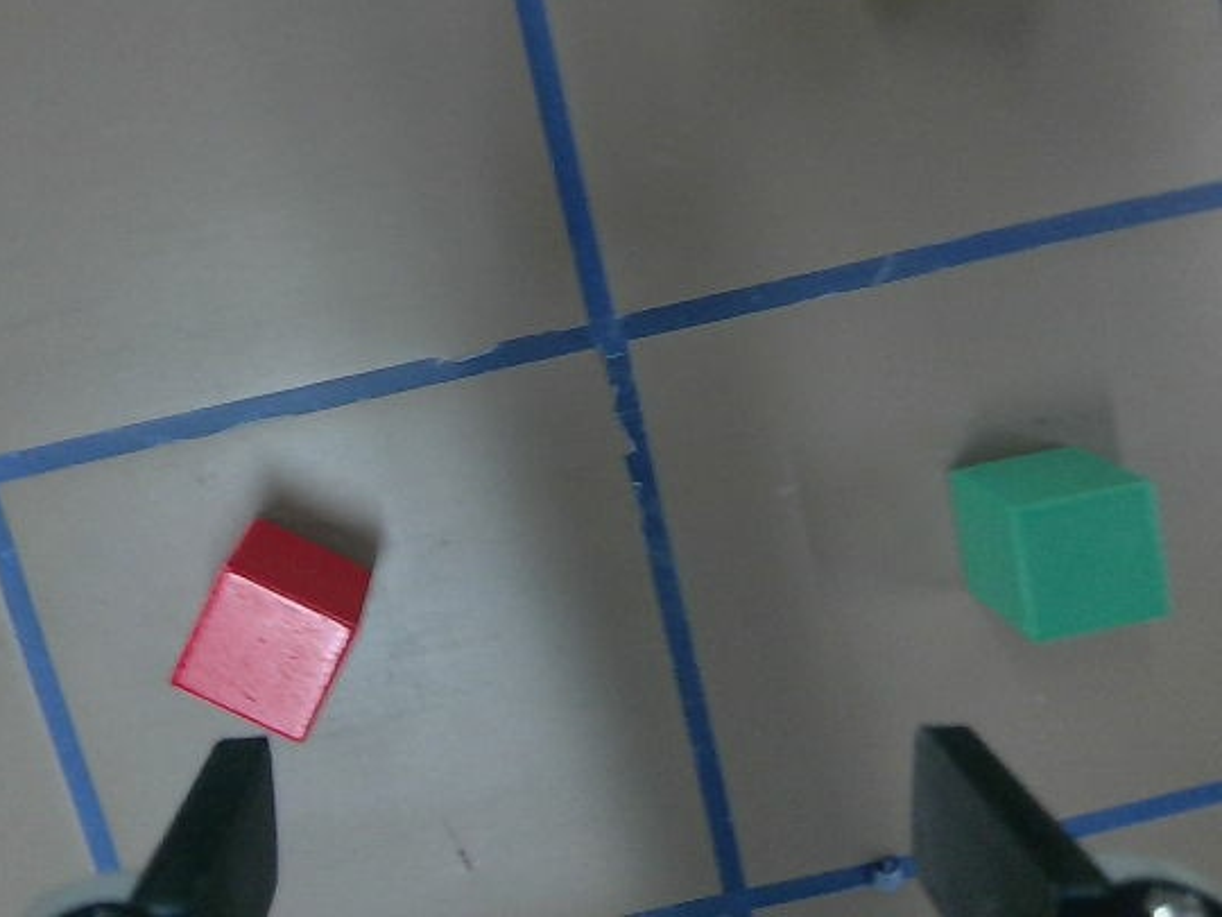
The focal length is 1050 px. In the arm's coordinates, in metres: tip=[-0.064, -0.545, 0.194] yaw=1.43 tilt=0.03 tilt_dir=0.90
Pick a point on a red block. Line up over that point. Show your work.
Red block: pixel (274, 632)
Where the gripper would land: (526, 451)
Offset right in the picture ≈ -0.088 m
Offset up in the picture ≈ -0.053 m
Picture right, in the arm's axes = (cos(yaw), sin(yaw)) = (cos(1.43), sin(1.43)) = (0.140, 0.990)
Picture up, in the arm's axes = (-sin(yaw), cos(yaw)) = (-0.990, 0.140)
Move = offset right × picture right + offset up × picture up = -0.088 × (0.140, 0.990) + (-0.053) × (-0.990, 0.140) = (0.040, -0.095) m
Target = tip + move = (-0.064, -0.545) + (0.040, -0.095) = (-0.024, -0.640) m
Length of the move = √(0.040² + (-0.095)²) = 0.103 m
Lined up to begin with (within 0.02 m)? 0.103 ≥ 0.02, so no
